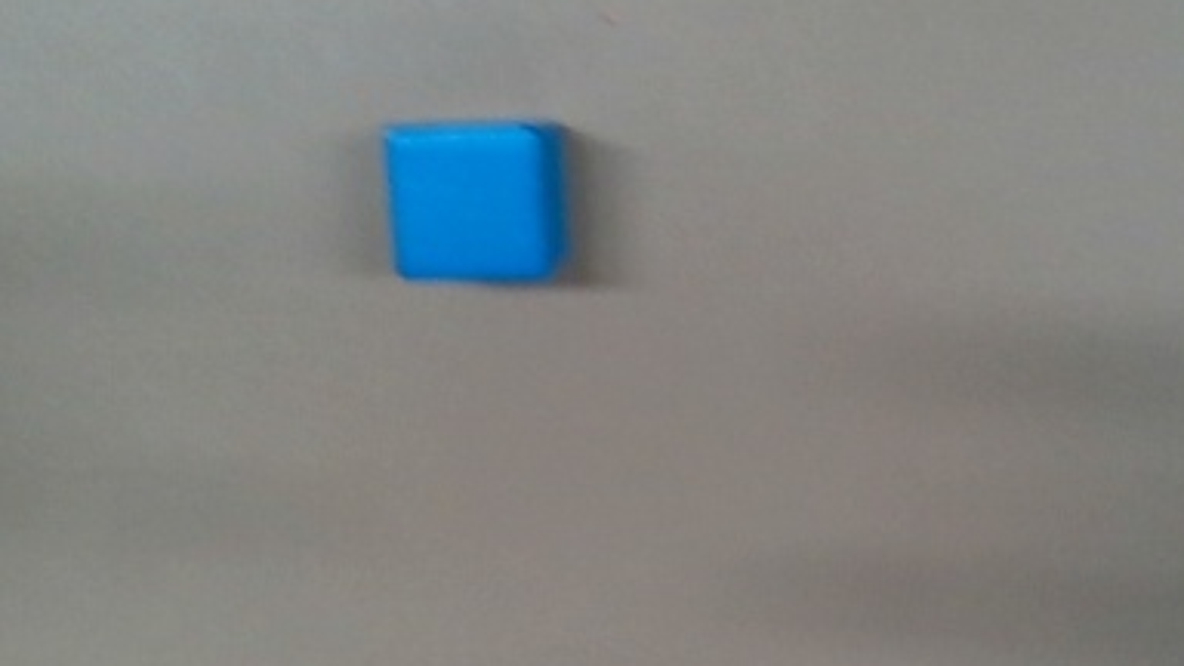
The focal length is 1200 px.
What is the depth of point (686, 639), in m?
0.486
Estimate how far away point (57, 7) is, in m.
0.417
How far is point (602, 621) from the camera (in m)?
0.484
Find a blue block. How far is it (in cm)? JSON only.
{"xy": [476, 189], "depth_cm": 38.4}
